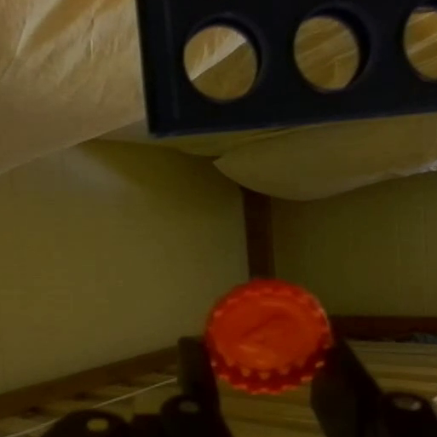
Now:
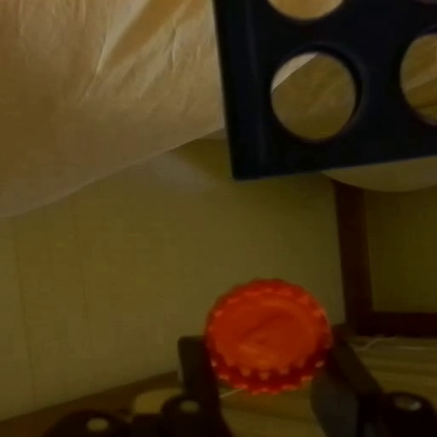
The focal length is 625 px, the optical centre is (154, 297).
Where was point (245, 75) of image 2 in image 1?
[161, 39]
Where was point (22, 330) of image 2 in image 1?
out of view
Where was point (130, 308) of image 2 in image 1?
[43, 307]
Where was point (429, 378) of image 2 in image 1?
hidden
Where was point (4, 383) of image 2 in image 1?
out of view
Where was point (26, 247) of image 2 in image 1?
out of view
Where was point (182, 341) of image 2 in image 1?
on the gripper
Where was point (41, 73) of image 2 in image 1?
out of view
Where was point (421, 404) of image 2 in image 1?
on the gripper
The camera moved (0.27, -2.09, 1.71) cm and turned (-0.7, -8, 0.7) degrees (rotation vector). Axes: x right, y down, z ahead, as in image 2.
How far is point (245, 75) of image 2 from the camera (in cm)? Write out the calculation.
Same point in image 1: (161, 39)
Lens distortion: small
Without the rotation = (161, 39) rotated by (0.7, 8, -0.7) degrees = (246, 26)
Parallax in y = 26 - 75 = -49 px
Pixels from centre = 26 - 297 = -271 px
Depth = (focal length * move down - pixels from centre * move ahead) / parallax = (625 * (-2.09) - (-271) * 1.71) / (-49) = (-1306.25 - (-463.41)) / (-49) = -842.84 / (-49) = 17.2 cm
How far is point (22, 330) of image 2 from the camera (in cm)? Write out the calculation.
Same point in image 1: out of view, so can't triangulate
Depth by eye ~ 142.8 cm
